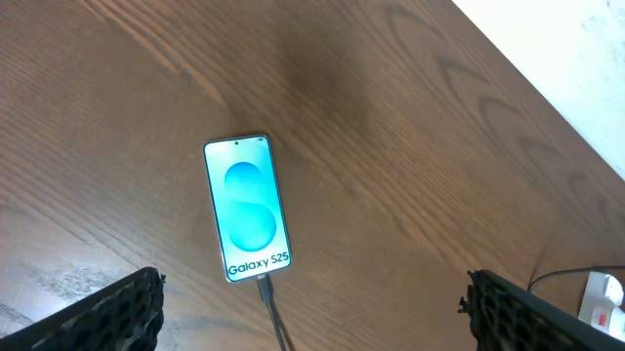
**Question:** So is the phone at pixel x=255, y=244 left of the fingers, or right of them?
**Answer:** I'm going with left.

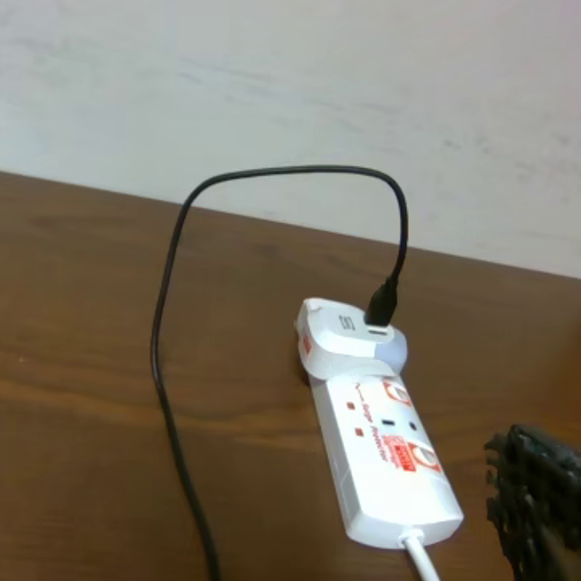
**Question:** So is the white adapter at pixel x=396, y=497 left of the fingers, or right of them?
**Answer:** I'm going with right.

